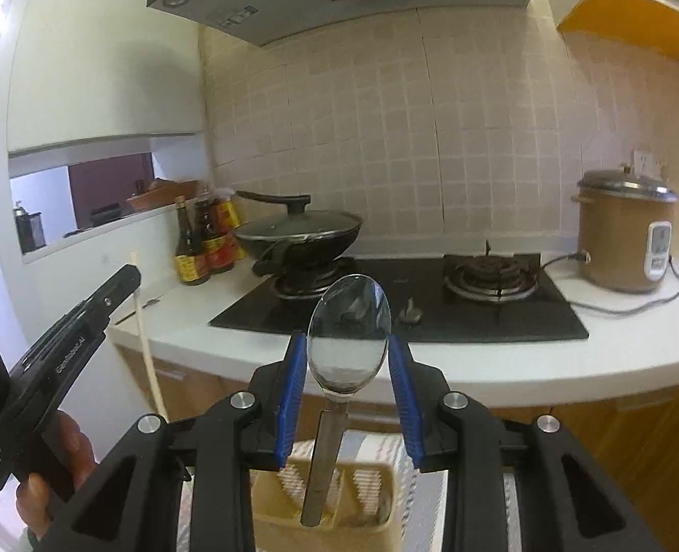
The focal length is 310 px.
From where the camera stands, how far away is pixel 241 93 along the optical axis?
3.084 feet

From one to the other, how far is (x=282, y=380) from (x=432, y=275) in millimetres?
678

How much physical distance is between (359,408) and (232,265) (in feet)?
2.42

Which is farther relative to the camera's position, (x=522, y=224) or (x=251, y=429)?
(x=522, y=224)

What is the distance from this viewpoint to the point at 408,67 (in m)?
0.76

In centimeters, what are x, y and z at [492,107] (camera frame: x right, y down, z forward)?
(43.1, -47.5, 72.3)

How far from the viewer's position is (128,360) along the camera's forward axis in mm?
709

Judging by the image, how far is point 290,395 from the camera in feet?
0.28

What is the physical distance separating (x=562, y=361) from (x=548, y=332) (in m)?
0.08

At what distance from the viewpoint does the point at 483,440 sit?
63 millimetres

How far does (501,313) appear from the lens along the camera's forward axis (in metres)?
0.51

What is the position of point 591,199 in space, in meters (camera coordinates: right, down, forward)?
(0.534, -0.158, 0.496)

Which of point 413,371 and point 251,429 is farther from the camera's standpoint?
point 413,371

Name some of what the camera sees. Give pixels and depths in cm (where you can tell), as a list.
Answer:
- beige utensil holder [331, 525]
- brown rice cooker [621, 240]
- lidded wok [299, 235]: 60.2 cm
- black gas hob [402, 312]: 54.9 cm
- metal spoon [347, 331]: 13.6 cm
- chopstick [144, 342]

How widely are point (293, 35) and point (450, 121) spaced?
591 millimetres

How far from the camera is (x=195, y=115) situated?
959 millimetres

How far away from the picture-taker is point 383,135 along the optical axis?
85.8 centimetres

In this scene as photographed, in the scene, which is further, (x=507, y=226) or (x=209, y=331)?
(x=507, y=226)
